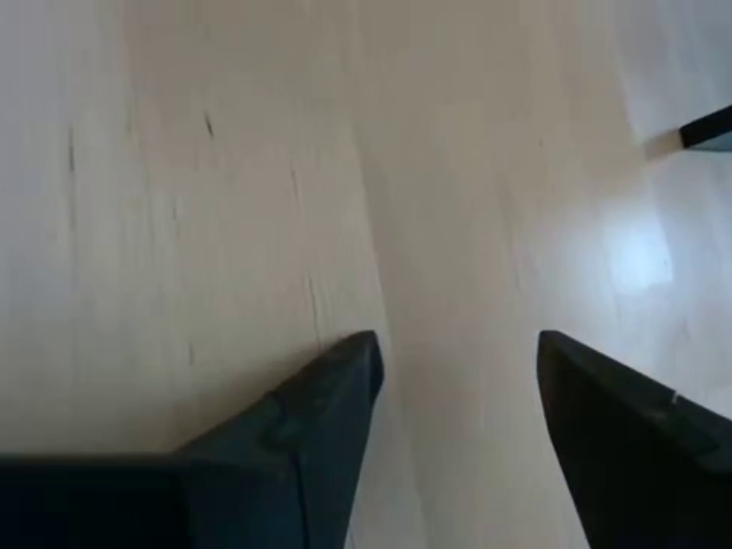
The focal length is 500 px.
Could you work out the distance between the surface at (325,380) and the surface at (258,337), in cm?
1.6 centimeters
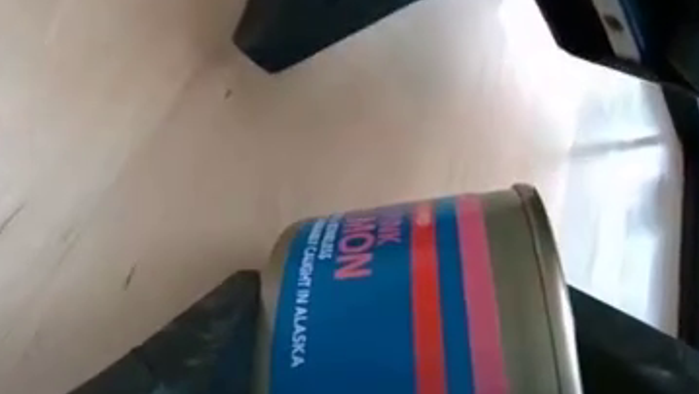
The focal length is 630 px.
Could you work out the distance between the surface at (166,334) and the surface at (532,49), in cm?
25.5 centimeters
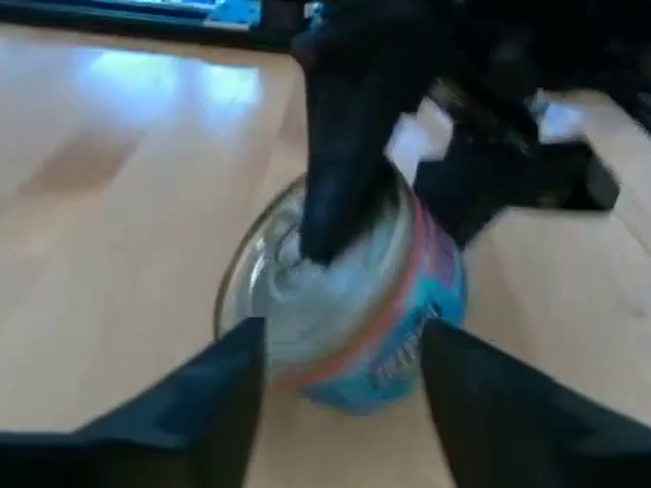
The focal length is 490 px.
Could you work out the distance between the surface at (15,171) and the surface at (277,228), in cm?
22.1 centimeters
